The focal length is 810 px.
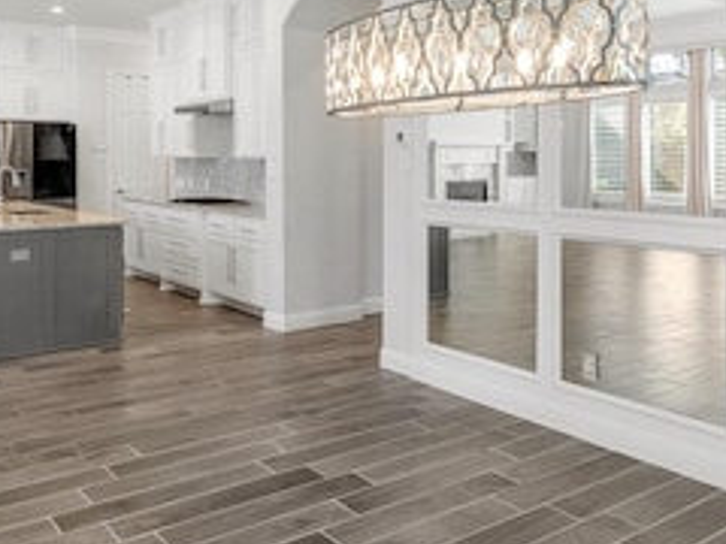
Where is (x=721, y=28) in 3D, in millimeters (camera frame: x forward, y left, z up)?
(3159, -1422, 980)

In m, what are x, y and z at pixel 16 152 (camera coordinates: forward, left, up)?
(8.65, 3.76, 1.33)

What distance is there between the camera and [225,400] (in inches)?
174

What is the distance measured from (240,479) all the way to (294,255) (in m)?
2.84

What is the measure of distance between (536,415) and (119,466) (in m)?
1.95

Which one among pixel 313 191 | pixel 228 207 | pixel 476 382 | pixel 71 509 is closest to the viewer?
pixel 71 509

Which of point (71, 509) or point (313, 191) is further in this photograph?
point (313, 191)

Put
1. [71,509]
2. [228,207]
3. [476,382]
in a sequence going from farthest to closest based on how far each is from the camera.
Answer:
1. [228,207]
2. [476,382]
3. [71,509]

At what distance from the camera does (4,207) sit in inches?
251

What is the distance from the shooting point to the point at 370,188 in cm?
657

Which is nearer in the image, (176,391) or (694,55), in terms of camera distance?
(694,55)

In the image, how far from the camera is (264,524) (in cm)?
303

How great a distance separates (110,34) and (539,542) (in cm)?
811

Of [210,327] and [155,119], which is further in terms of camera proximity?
[155,119]

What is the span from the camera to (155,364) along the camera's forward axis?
5.15 m

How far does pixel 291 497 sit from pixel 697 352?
1992 millimetres

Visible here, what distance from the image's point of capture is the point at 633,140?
3.60 m

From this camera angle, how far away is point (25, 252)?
5.27 m

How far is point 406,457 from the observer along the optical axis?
3.66 metres

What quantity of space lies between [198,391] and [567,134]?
240 cm

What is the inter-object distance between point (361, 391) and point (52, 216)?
2706 mm

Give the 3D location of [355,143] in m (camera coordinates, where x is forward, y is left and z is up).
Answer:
(6.30, 0.07, 1.04)

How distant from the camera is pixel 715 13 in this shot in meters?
3.18
